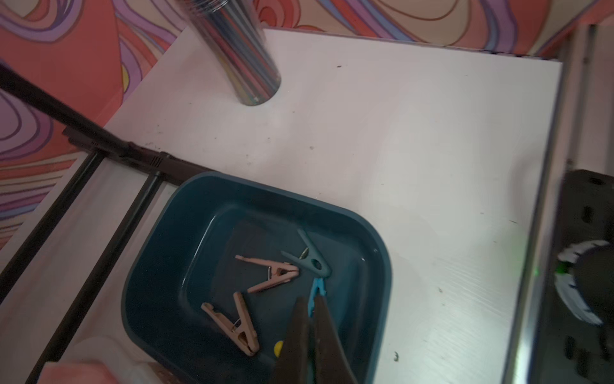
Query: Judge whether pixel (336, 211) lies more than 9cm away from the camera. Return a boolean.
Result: True
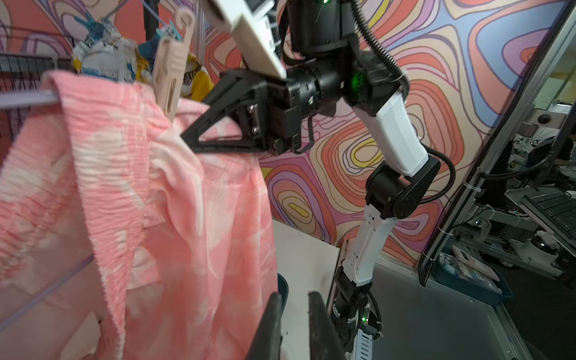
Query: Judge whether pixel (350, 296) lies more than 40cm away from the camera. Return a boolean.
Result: True
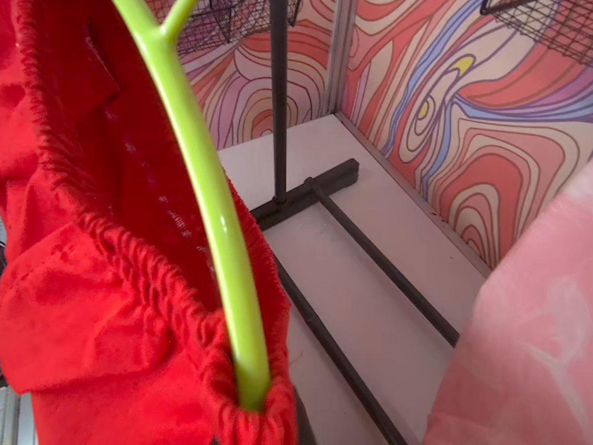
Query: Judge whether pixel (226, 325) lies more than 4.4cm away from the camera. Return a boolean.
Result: True
